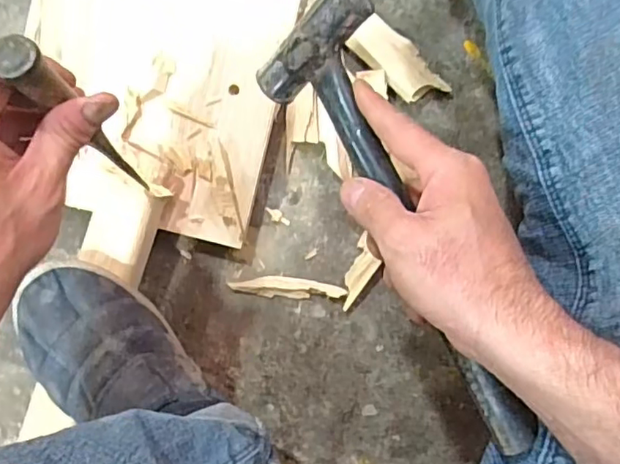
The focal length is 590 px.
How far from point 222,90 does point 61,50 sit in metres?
0.152

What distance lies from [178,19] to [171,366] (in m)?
0.298

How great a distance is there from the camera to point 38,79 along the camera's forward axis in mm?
290

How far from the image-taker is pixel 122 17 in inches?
20.35

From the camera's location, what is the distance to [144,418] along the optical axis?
352 mm

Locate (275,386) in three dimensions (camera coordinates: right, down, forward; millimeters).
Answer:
(-31, 140, 533)

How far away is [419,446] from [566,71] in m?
0.338

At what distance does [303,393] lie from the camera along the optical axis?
0.531 meters

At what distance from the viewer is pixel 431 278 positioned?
11.01 inches

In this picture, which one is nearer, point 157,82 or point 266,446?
point 266,446

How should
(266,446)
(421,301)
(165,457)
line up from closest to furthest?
(421,301) < (165,457) < (266,446)

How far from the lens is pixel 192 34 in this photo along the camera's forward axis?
20.11 inches

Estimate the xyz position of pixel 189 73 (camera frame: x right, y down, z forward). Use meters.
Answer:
(-0.105, -0.138, 0.510)

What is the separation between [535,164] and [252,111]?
24.7cm

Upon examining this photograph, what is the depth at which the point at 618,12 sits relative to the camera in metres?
0.352

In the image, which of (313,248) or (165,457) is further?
(313,248)

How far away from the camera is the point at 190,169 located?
51.3 centimetres

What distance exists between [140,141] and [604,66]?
0.362 meters

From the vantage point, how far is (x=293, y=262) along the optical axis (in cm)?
53.1

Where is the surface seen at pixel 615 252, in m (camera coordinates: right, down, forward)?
(0.168, 0.011, 0.323)

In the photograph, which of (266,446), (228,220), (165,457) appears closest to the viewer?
(165,457)

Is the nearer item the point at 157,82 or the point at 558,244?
the point at 558,244

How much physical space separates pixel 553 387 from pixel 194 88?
1.242ft
